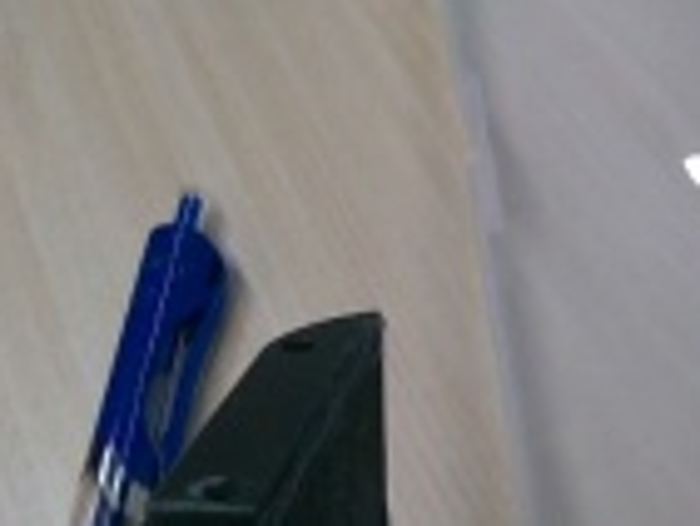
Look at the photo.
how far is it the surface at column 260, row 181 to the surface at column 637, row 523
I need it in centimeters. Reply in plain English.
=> The distance from the surface at column 260, row 181 to the surface at column 637, row 523 is 10.1 cm.
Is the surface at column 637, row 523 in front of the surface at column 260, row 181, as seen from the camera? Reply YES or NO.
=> YES
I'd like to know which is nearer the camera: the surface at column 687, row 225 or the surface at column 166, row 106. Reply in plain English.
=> Measured from the camera, the closer of the surface at column 687, row 225 and the surface at column 166, row 106 is the surface at column 687, row 225.
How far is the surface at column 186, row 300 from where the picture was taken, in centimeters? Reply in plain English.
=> The surface at column 186, row 300 appears at a camera distance of 19.7 cm.
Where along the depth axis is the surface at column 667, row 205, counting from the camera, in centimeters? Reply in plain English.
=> Looking through the camera, the surface at column 667, row 205 is about 19.8 cm away.
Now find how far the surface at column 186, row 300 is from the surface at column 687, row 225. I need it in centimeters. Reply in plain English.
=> The surface at column 687, row 225 and the surface at column 186, row 300 sit about 9.1 cm from each other.
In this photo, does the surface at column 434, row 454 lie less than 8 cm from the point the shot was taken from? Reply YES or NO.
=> NO
